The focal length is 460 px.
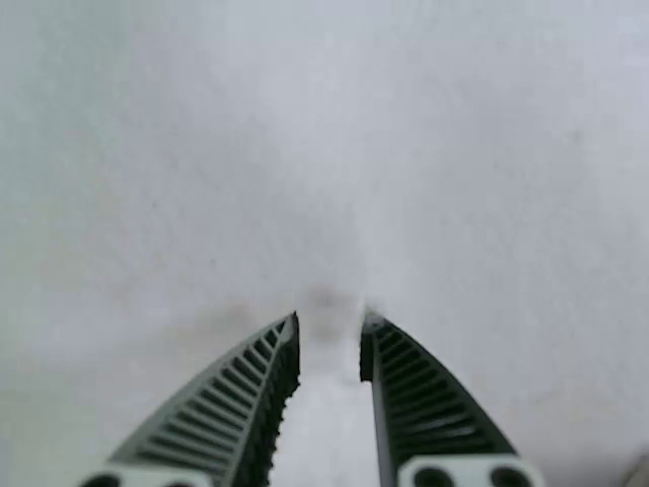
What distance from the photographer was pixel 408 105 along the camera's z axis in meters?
0.133

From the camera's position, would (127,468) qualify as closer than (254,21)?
Yes

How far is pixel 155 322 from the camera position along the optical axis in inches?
5.32

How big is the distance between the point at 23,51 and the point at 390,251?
0.116 meters

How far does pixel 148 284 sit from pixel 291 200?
0.048m

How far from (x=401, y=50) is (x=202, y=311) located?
0.095 meters

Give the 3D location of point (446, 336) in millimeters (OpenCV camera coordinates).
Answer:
(40, 30, 141)

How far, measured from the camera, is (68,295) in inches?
5.24

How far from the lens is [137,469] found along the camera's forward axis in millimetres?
75

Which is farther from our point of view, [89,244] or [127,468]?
[89,244]

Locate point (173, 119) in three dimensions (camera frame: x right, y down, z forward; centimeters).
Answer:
(-3.9, -3.3, 13.0)

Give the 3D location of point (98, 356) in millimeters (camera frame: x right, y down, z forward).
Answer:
(-63, 35, 135)

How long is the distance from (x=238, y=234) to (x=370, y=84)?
0.057 metres

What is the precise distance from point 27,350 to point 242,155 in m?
0.084

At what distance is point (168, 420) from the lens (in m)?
0.087

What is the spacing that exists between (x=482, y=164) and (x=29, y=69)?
13.0 centimetres

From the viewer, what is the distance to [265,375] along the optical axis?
3.97 inches

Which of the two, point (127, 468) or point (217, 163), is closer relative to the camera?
point (127, 468)

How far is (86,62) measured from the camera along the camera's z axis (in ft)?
0.418

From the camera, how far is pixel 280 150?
0.132 meters

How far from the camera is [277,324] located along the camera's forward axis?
0.388 ft
